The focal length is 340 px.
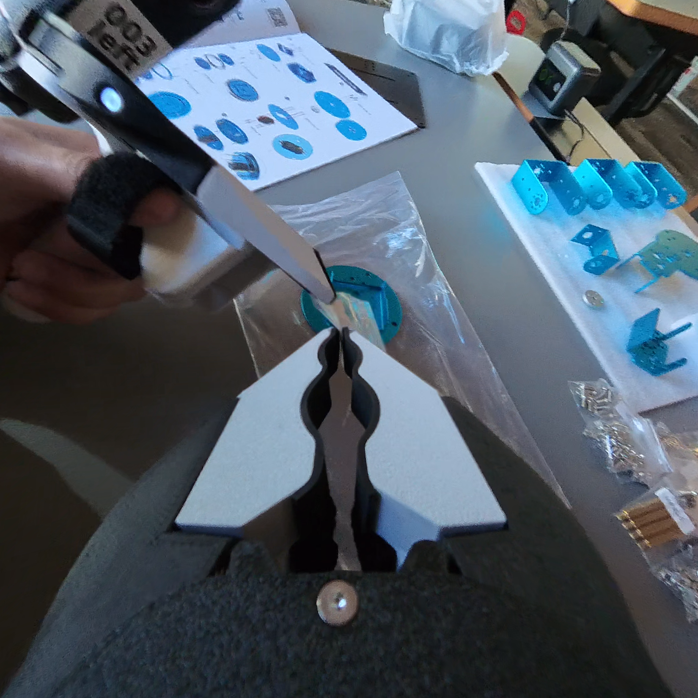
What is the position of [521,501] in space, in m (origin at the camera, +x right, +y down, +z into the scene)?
(0.035, 0.031, 0.067)

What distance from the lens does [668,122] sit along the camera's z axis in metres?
3.053

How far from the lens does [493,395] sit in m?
0.259

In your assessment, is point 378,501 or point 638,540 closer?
point 378,501

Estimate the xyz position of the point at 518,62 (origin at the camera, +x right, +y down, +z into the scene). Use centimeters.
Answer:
(28.9, -48.3, 61.6)

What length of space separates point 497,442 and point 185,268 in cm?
13.1

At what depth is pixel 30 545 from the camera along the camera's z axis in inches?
6.04

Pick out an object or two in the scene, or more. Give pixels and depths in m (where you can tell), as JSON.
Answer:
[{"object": "white foam sheet", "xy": [553, 270], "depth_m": 0.348}, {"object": "large clear plastic bag", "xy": [377, 226]}, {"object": "blue bracket", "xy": [377, 296]}, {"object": "printed parts sheet", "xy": [289, 107], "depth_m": 0.383}]

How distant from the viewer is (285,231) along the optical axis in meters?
0.141

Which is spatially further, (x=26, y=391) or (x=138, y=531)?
(x=26, y=391)

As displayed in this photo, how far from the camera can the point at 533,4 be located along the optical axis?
318.7cm

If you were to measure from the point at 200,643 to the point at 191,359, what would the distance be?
19.6 centimetres

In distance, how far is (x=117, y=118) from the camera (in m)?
0.122

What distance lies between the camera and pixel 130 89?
12.0 cm

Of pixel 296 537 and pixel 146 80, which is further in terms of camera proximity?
pixel 146 80

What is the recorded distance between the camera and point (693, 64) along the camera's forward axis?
316.2cm

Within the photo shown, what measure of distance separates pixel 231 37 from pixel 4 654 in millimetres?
566

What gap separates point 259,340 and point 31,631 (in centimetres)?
17.8
